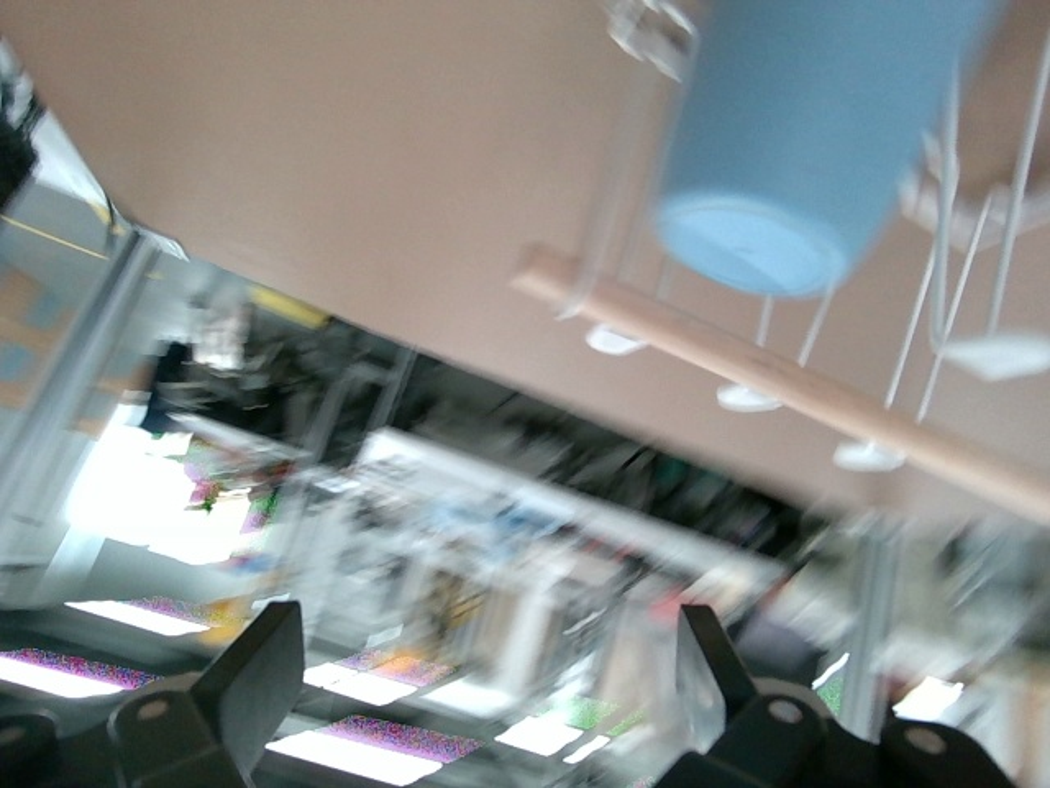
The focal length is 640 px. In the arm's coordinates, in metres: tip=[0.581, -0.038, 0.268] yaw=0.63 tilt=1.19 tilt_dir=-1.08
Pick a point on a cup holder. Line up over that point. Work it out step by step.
Cup holder: pixel (771, 370)
Going straight down, the gripper lands at: (595, 317)
Gap right in the picture ≈ 0.058 m
Gap up in the picture ≈ -0.014 m
Picture right, in the arm's axes = (cos(yaw), sin(yaw)) = (cos(0.63), sin(0.63)) = (0.808, 0.589)
Picture up, in the arm's axes = (-sin(yaw), cos(yaw)) = (-0.589, 0.808)
Move = gap right × picture right + gap up × picture up = 0.058 × (0.808, 0.589) + (-0.014) × (-0.589, 0.808) = (0.055, 0.023) m
Target = tip + move = (0.581, -0.038) + (0.055, 0.023) = (0.636, -0.015) m
Length of the move = √(0.055² + 0.023²) = 0.060 m
Already lined up (within 0.02 m)? 0.060 ≥ 0.02, so no
